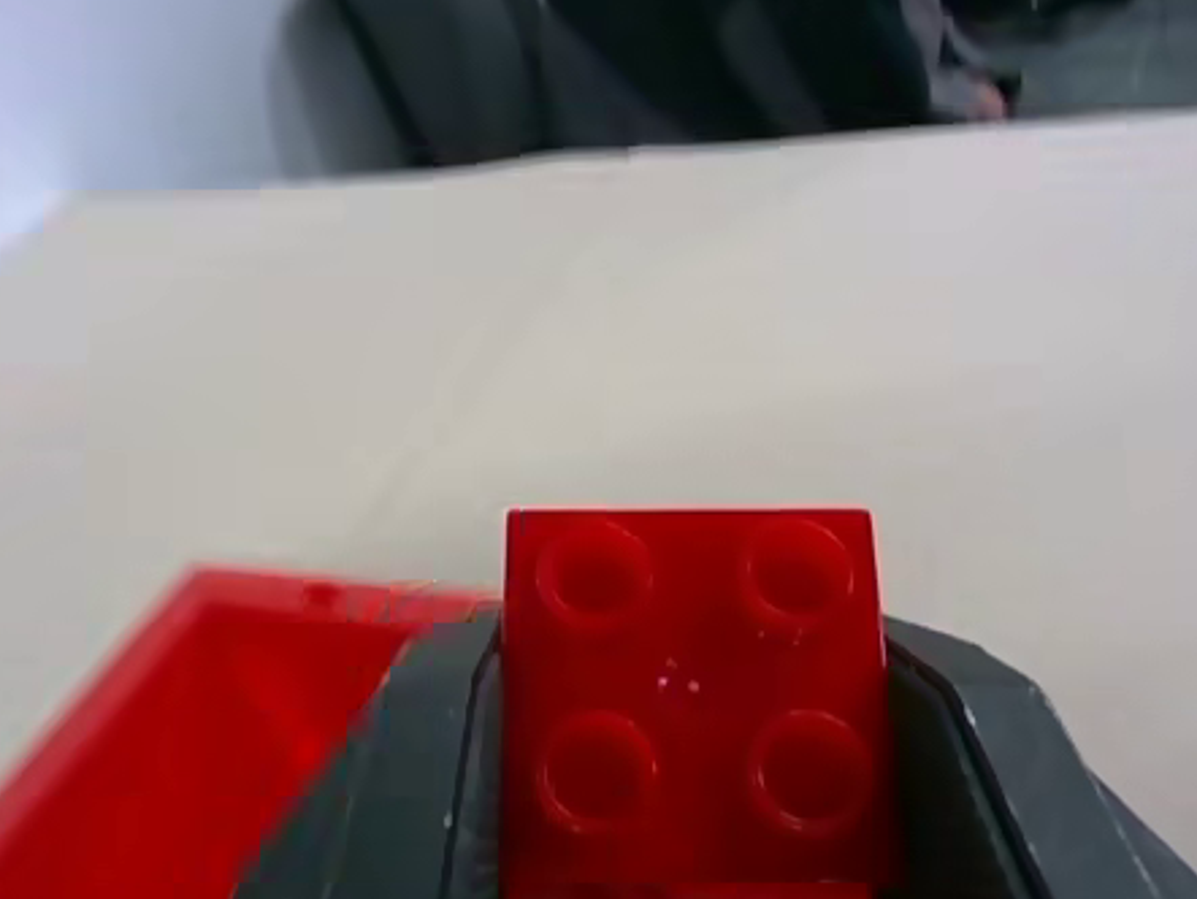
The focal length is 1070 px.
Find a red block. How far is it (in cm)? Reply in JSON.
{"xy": [694, 653], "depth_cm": 9.0}
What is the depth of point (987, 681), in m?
0.079
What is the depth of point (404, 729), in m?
0.074
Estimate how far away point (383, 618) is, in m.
0.202
